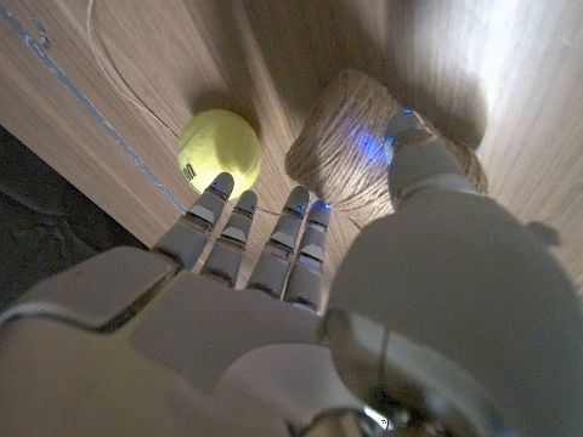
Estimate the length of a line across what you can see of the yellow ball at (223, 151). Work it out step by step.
Actual size ≈ 6.3 cm
Endpoints: (179, 146), (262, 157)
Apparent size = √((262 - 179)² + (157 - 146)²) = 84 px
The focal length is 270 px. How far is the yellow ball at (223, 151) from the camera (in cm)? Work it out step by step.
Distance = focal length × actual size / apparent size = 270 × 6.3 / 84 = 20.2 cm
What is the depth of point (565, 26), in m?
0.118
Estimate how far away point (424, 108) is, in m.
0.166
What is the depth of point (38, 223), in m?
0.468
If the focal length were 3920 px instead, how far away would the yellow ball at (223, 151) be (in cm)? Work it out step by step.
Distance = focal length × actual size / apparent size = 3920 × 6.3 / 84 = 294.0 cm
